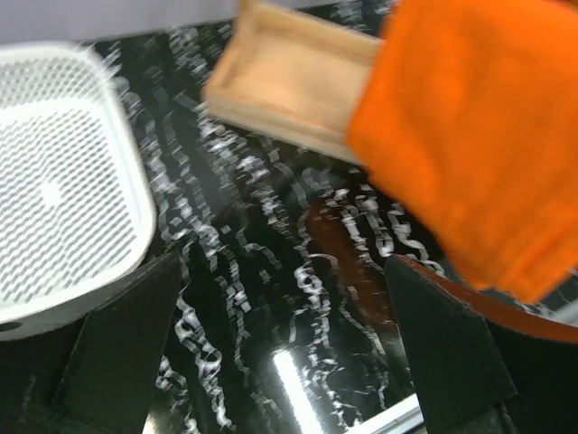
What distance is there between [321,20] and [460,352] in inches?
29.97

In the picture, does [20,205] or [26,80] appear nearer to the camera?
[20,205]

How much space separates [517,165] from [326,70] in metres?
0.423

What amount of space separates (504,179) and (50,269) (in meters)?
0.514

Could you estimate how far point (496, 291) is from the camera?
1.670ft

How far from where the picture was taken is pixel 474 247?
1.216ft

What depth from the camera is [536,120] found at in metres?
0.287

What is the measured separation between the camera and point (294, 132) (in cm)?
54.9

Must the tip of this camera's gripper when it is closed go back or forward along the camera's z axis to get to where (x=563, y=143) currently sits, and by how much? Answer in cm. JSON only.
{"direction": "forward", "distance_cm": 12.6}

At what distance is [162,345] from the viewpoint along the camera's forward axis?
0.127 metres

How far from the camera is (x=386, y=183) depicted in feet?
1.508

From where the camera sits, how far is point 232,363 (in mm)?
421

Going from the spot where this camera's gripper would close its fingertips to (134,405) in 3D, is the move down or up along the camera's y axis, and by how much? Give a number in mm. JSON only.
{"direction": "down", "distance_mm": 36}

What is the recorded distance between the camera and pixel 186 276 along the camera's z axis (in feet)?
1.497

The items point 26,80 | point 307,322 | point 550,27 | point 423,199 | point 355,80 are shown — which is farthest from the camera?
point 355,80

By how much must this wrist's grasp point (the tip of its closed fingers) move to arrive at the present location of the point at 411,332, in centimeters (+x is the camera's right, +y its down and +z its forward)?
(4.4, 2.0, -2.7)

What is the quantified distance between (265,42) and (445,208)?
0.463m

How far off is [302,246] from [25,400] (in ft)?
1.446

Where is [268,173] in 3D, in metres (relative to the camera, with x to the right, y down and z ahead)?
(-0.033, -0.072, 0.539)

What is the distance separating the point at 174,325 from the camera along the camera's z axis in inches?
16.91

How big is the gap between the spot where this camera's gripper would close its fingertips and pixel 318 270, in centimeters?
34.3

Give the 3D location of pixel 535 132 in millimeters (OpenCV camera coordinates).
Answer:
(204, -73, 290)

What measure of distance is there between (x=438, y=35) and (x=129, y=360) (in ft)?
1.210

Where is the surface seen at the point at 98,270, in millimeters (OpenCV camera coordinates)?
(-240, 63, 438)

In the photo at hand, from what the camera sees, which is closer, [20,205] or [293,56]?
[20,205]

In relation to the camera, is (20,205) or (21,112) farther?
(21,112)

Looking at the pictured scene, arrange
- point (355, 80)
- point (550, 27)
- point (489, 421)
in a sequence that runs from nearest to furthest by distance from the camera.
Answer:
point (489, 421), point (550, 27), point (355, 80)
